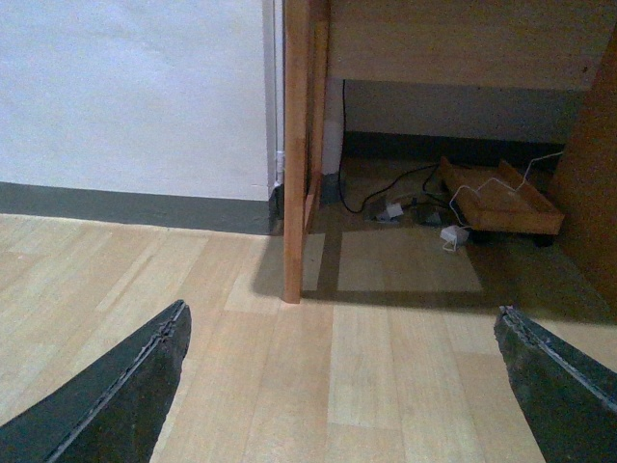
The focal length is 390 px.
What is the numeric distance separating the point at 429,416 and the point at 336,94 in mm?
825

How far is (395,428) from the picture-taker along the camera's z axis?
0.603 metres

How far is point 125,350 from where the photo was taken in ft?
0.254

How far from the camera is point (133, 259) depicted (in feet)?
3.192

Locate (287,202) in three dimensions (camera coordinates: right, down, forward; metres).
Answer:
(-0.037, -0.064, 0.708)

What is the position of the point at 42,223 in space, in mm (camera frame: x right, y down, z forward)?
(-769, -40, 1106)

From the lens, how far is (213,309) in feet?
2.738

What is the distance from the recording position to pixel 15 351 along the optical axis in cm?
72.2

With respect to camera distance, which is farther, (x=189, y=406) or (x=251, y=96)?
(x=251, y=96)

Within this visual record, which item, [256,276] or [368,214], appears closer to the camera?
[256,276]

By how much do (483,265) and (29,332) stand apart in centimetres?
105.6

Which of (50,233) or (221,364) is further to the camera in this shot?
(50,233)

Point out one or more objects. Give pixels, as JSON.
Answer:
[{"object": "white wall", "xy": [135, 96]}]

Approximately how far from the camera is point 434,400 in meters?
0.649

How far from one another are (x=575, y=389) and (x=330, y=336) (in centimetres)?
72.3

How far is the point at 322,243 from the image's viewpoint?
1069mm

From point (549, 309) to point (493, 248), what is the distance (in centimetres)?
24.8

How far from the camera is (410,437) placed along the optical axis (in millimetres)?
591
